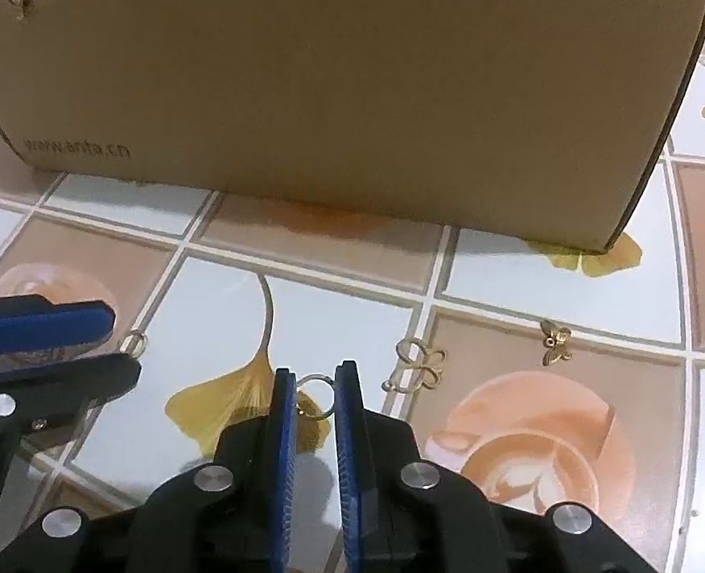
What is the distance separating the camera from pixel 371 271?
17.7 centimetres

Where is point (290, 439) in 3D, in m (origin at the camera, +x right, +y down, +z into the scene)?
(-0.012, 0.031, 0.096)

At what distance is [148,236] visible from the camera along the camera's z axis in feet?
0.639

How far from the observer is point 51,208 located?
21.1 cm

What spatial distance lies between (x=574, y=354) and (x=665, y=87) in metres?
0.089

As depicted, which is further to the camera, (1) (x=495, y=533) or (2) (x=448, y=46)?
(2) (x=448, y=46)

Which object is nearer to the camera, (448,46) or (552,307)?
(448,46)

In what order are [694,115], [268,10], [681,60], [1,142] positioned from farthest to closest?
[1,142] > [694,115] > [268,10] > [681,60]

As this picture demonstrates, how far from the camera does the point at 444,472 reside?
0.083 m

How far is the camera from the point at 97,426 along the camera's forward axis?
0.149 m

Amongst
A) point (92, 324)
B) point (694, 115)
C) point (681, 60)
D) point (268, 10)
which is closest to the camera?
point (681, 60)

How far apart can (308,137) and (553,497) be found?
141 mm

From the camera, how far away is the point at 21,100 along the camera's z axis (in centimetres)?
17.9

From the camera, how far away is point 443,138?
149mm

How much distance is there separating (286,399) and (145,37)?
0.404 feet

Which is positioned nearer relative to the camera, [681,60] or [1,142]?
[681,60]

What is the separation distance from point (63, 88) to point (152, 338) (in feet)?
0.365

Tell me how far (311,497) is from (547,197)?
0.403ft

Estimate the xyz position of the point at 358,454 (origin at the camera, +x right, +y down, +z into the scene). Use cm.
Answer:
(0.1, 3.1, 8.8)

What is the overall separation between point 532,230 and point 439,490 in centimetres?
12.2

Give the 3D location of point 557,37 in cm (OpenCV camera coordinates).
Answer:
(5.4, -6.3, 10.8)

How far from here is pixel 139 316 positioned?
0.569 feet

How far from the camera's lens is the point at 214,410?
15.2cm
